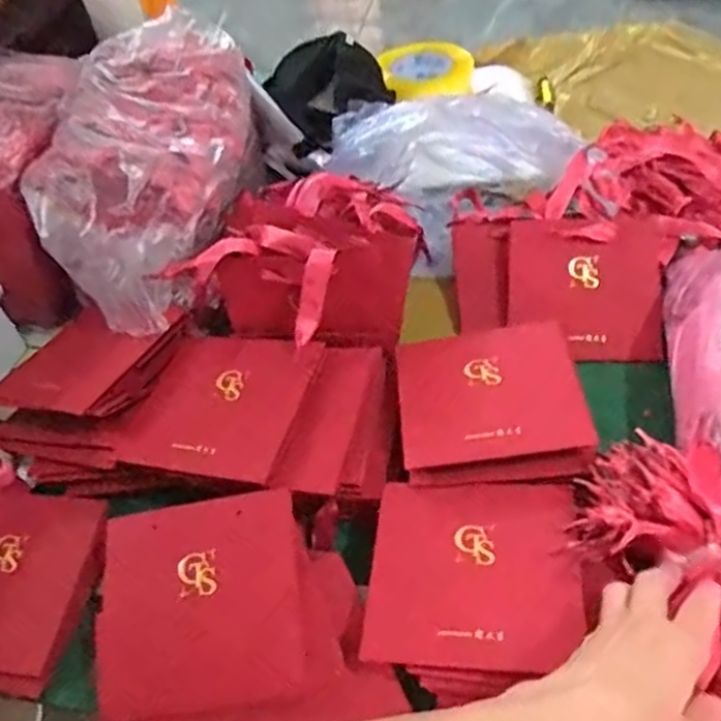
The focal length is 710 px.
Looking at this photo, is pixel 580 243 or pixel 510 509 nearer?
pixel 510 509

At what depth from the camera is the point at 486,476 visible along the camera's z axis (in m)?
0.51

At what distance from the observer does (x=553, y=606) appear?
449mm

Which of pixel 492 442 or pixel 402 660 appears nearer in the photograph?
pixel 402 660

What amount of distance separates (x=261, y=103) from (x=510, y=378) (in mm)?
462

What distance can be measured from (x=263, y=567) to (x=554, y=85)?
755 mm

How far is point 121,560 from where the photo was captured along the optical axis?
0.50 meters

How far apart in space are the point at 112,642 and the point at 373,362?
0.29 meters

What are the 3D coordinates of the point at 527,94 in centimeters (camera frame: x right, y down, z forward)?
(21.6, -34.2, 93.6)

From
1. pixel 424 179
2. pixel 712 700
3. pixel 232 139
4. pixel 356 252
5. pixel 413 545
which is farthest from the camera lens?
pixel 424 179

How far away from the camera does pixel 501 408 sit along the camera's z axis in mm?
540

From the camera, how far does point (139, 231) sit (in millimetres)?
598

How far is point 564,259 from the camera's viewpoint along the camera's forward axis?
67.2 cm

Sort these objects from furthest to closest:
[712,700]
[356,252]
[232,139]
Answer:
[232,139] → [356,252] → [712,700]

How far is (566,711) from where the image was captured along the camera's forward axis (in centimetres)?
31.9

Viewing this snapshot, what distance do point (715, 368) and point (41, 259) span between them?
0.59 metres

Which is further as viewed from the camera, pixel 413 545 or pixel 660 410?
pixel 660 410

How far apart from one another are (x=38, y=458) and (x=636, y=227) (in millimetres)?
587

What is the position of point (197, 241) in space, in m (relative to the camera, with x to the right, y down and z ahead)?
(-0.138, -0.099, 0.605)

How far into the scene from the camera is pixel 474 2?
205.4cm

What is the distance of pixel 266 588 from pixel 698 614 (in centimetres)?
26.6

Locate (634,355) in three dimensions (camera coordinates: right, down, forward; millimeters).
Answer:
(255, -4, 655)

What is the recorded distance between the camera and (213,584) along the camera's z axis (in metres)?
0.48
